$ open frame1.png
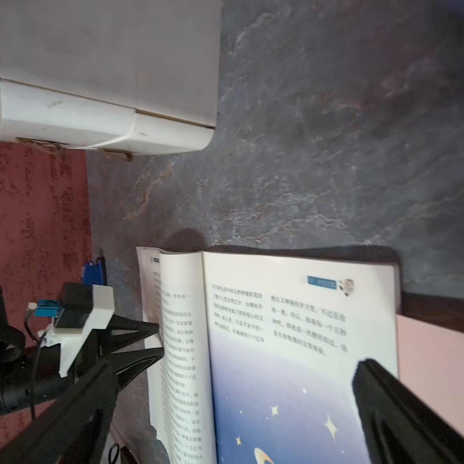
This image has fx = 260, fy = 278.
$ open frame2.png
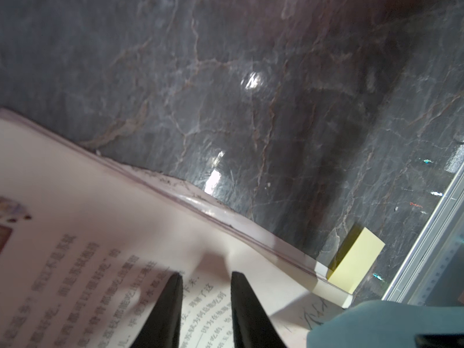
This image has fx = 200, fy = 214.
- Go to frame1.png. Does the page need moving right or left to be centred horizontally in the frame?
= left
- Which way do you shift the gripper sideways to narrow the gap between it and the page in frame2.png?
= left
